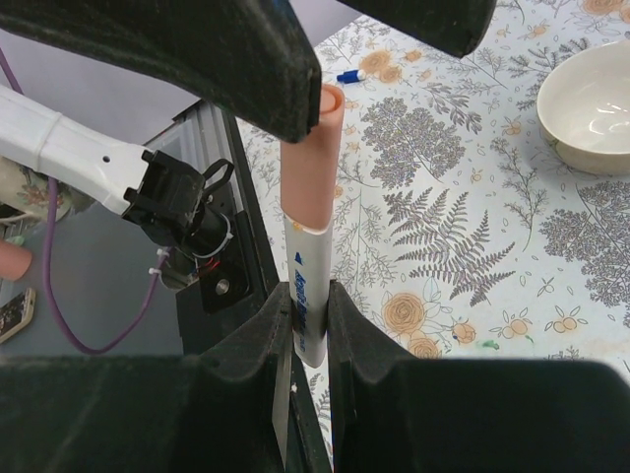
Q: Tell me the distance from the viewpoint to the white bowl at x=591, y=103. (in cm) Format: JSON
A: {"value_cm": 35.1}
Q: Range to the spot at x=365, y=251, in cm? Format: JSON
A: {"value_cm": 41.6}
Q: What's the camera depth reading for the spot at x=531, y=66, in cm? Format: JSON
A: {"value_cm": 42.7}
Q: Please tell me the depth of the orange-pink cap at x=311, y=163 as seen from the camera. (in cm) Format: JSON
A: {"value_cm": 7.7}
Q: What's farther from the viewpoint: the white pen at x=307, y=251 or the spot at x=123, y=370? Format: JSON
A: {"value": "white pen at x=307, y=251"}
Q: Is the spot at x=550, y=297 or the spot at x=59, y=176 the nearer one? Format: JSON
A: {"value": "spot at x=550, y=297"}
